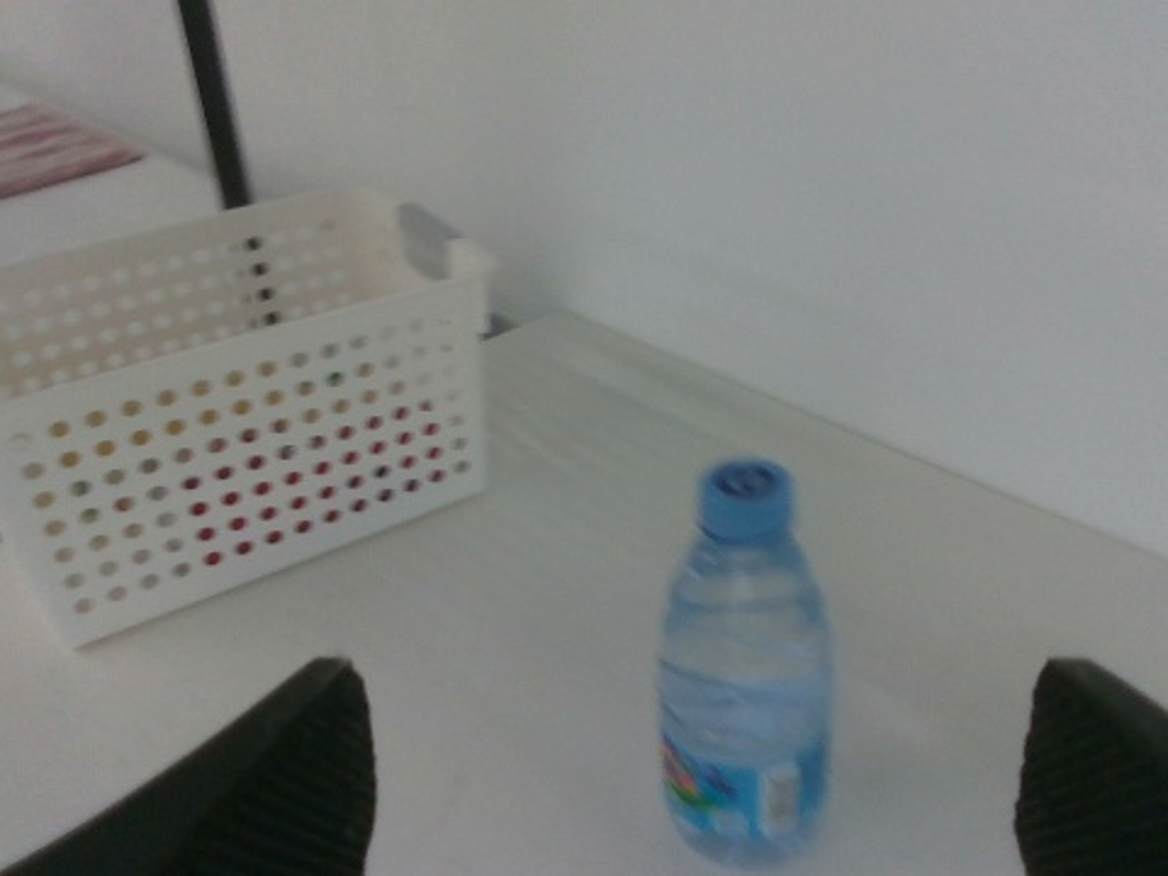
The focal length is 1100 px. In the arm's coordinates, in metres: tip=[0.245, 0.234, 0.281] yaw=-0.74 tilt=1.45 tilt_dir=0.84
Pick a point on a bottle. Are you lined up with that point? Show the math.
Bottle: pixel (748, 670)
Spot straight below the gripper: below the picture
Gap right in the picture ~ 0.020 m
Gap up in the picture ~ 0.198 m
Picture right, in the arm's axes = (cos(yaw), sin(yaw)) = (cos(-0.74), sin(-0.74)) = (0.738, -0.674)
Picture up, in the arm's axes = (-sin(yaw), cos(yaw)) = (0.674, 0.738)
Move = gap right * picture right + gap up * picture up = 0.020 * (0.738, -0.674) + 0.198 * (0.674, 0.738) = (0.148, 0.133) m
Target = tip + move = (0.245, 0.234) + (0.148, 0.133) = (0.393, 0.367) m
Distance to move = sqrt(0.148**2 + 0.133**2) = 0.199 m
Lined up (within 0.02 m)? 0.199 >= 0.02, so no
